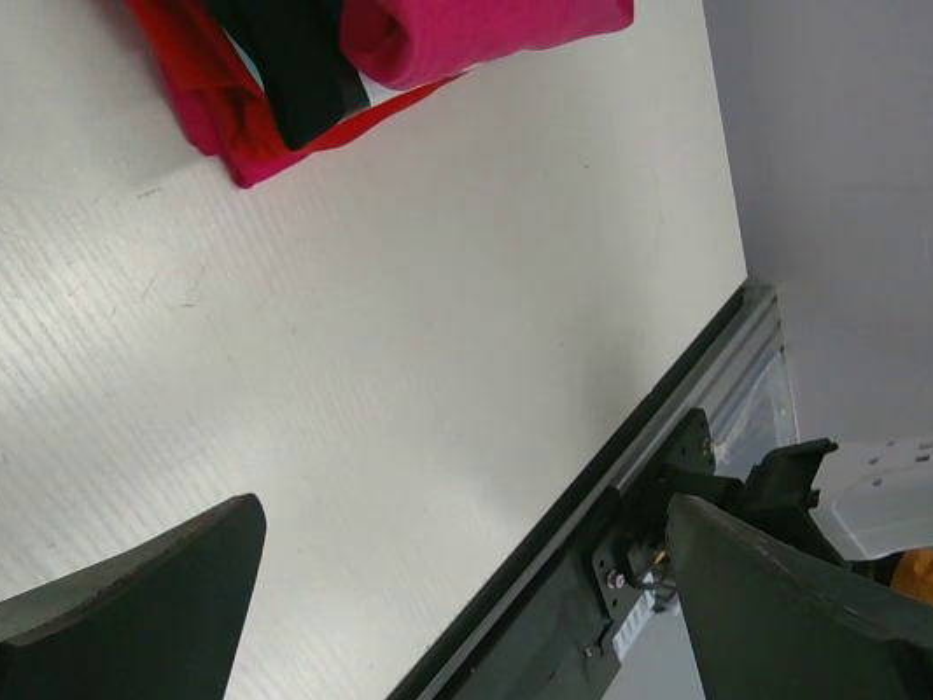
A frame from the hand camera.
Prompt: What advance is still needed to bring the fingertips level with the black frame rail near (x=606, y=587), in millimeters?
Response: 149 millimeters.

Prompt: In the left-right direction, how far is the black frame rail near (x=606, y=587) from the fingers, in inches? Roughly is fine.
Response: Right 4 inches.

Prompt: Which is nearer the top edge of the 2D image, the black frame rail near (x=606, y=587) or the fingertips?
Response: The fingertips.

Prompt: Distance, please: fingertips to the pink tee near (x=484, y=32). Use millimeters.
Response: 160 millimeters.

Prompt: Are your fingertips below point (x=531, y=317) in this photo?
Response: Yes.

